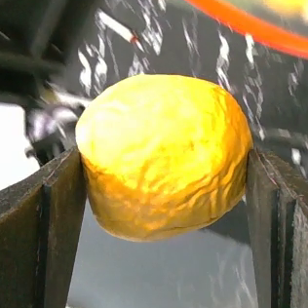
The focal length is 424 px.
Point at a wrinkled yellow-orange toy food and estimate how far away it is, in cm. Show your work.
Location: (165, 155)
Endpoints: (85, 171), (251, 134)
Size in pixels = √((251 - 85)² + (171 - 134)²) = 170 px
True size ≈ 5.3 cm
Distance = focal length × true size / size in pixels = 424 × 5.3 / 170 = 13.2 cm
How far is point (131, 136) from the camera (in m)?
0.12
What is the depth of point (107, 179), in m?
0.13
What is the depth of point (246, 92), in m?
0.44
